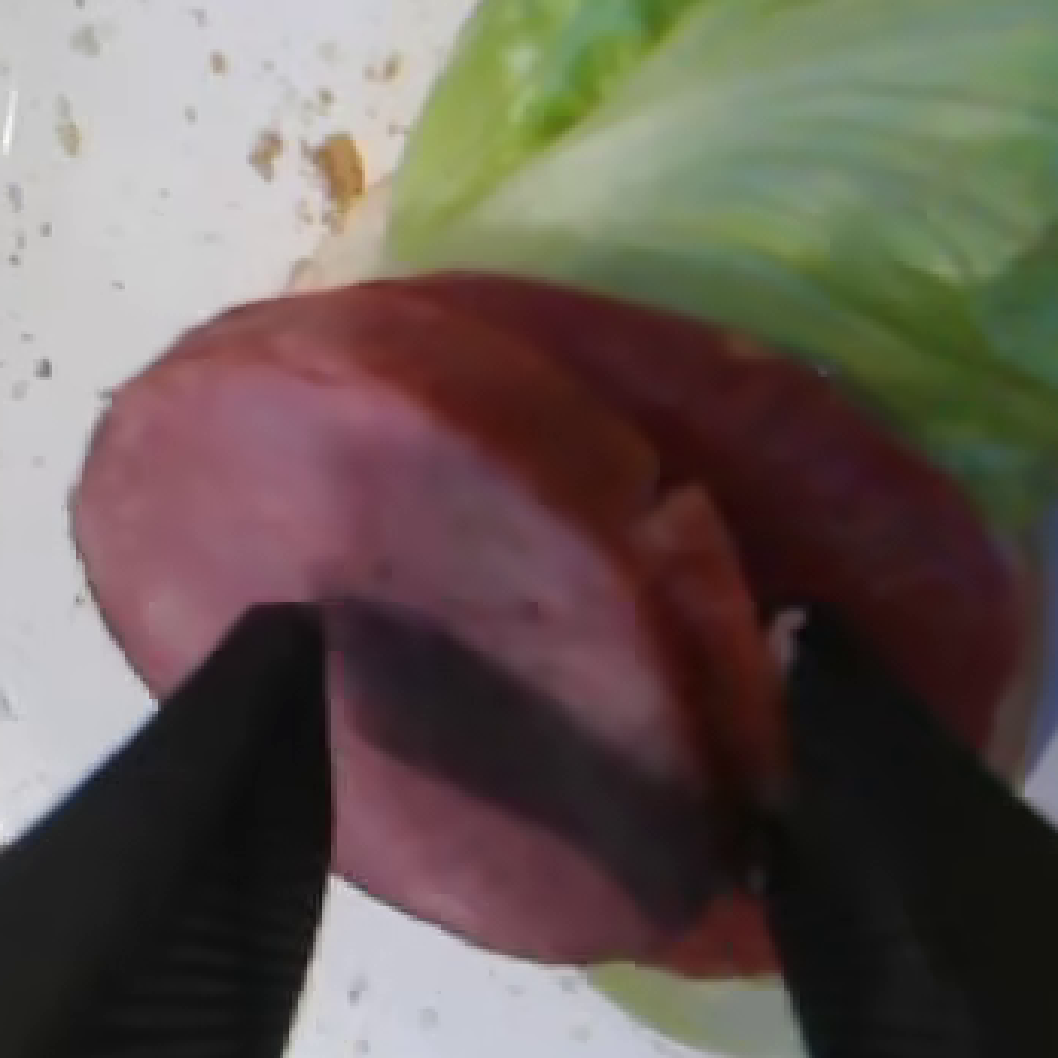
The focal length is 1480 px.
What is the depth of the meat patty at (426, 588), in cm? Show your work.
Real span ≈ 5.7 cm
Edges: (177, 343), (725, 883)
Apparent span = √((725 − 177)² + (883 − 343)²) = 769 px
Depth = focal length × real span / apparent span = 1480 × 5.7 / 769 = 11.0 cm
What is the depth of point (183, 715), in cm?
9.8
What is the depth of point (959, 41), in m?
0.12
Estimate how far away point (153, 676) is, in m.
0.13
